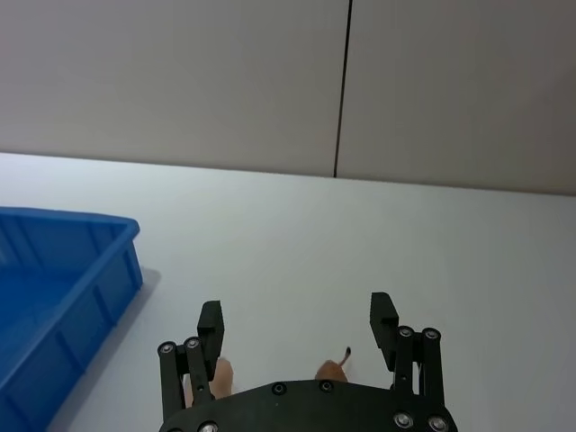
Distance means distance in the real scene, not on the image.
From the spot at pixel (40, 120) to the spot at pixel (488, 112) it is 26.6 inches.
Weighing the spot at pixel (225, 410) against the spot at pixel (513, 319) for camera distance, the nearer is the spot at pixel (225, 410).
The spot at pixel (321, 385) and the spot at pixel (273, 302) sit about 9.5 inches from each other.
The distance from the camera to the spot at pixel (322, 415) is 4.0 inches.
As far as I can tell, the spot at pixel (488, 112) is 18.5 inches from the camera.
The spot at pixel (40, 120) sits 22.4 inches from the camera.
